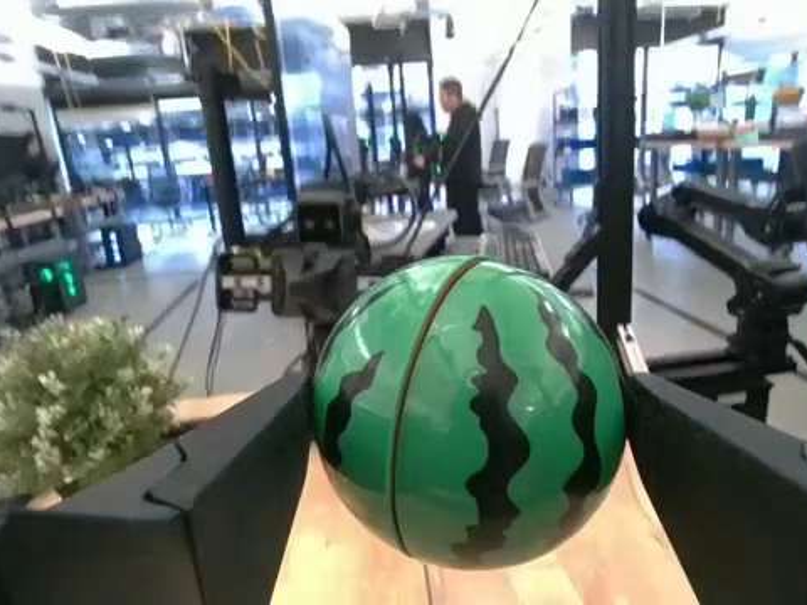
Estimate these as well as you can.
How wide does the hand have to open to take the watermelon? approximately 5.6 centimetres
